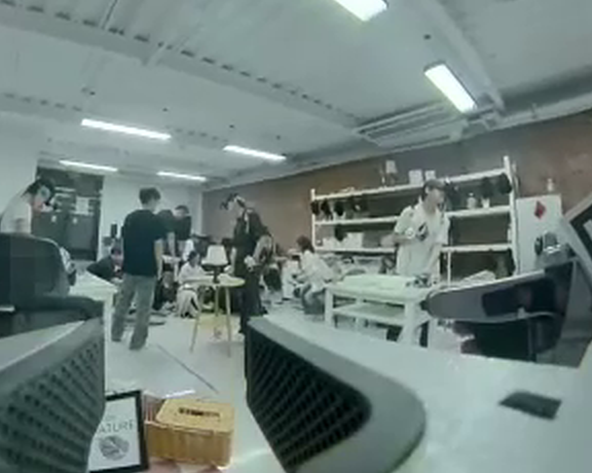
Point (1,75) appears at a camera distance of 6.6 feet.
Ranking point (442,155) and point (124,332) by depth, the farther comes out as point (442,155).
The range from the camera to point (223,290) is 11.2 feet.
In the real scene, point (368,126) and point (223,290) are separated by 9.9 feet, point to point.
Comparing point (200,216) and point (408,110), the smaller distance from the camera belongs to point (408,110).
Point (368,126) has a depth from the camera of 14.6 feet.
